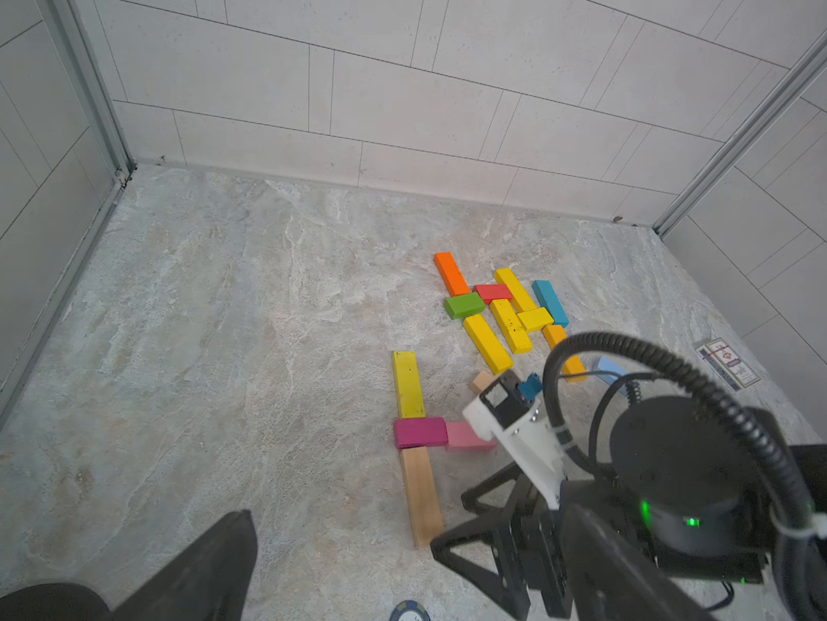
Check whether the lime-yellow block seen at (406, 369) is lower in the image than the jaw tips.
No.
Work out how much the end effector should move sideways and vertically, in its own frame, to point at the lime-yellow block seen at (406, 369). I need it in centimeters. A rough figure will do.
Move 1 cm to the left and 15 cm down.
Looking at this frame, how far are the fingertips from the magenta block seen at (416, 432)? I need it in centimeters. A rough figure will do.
It's 30 cm.
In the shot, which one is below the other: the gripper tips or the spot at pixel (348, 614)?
The spot at pixel (348, 614) appears below the gripper tips in the shot.
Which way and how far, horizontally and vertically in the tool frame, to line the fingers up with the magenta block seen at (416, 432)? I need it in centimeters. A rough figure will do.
To center the magenta block seen at (416, 432) on the tool axis, the gripper moves 1 cm to the right and 19 cm down.
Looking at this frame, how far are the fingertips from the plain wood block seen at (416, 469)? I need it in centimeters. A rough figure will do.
It's 29 cm.
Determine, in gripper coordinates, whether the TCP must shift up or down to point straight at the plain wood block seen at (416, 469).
For pointing at the plain wood block seen at (416, 469), the required vertical shift in the gripper frame is down.
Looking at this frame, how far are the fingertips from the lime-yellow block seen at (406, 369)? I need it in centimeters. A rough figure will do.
It's 34 cm.
